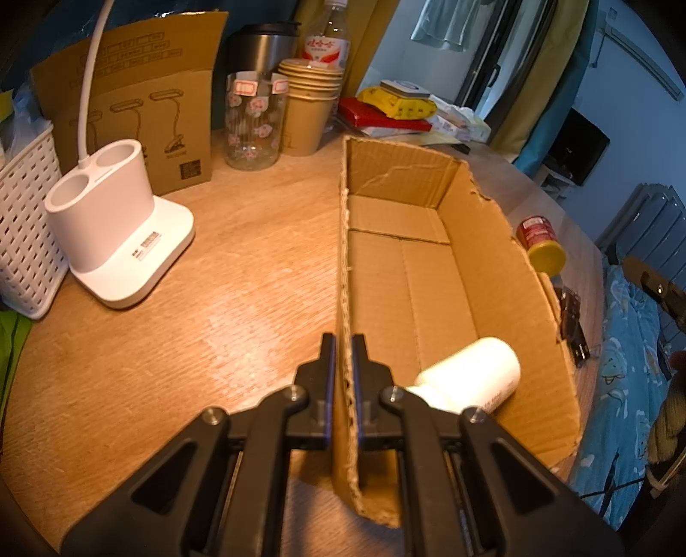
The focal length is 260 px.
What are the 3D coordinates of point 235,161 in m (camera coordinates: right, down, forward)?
(-0.113, -0.124, 0.247)

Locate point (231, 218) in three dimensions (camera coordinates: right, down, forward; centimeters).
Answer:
(-9.4, -5.0, 20.9)

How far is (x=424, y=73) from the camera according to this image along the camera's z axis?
4.957ft

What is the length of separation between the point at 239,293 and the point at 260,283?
1.7 centimetres

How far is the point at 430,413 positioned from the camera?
0.067 meters

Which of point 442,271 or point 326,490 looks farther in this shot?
point 442,271

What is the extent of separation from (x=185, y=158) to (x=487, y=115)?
4.007 feet

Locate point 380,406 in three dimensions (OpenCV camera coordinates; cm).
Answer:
(1.3, 4.1, 7.4)

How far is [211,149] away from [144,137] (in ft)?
0.417

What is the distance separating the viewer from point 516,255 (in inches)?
6.02

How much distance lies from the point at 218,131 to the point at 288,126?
0.408ft

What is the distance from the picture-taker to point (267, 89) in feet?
0.627

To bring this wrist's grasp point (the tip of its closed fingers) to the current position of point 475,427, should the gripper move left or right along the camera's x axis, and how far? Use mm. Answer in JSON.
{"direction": "right", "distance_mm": 39}

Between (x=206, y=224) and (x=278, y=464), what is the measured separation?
199 millimetres

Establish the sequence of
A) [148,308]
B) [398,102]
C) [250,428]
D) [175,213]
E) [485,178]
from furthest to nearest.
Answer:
[485,178], [398,102], [175,213], [148,308], [250,428]

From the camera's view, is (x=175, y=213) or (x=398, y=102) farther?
(x=398, y=102)

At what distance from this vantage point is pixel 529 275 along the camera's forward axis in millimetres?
139

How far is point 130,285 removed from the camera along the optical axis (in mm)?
134

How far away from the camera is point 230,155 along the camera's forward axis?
244 millimetres

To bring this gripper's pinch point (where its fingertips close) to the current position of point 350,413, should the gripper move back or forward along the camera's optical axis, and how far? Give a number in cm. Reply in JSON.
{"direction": "back", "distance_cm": 5.5}

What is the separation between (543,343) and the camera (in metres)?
0.117

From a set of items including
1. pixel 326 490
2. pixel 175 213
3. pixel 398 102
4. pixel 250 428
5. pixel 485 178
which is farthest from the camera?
pixel 485 178

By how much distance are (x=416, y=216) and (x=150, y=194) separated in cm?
25.1

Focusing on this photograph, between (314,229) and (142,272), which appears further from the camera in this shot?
(314,229)

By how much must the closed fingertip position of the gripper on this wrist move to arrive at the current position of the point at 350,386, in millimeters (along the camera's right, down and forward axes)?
(3, 3, -47)

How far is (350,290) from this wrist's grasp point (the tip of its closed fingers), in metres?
0.065

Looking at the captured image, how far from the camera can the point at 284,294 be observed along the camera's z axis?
177 mm
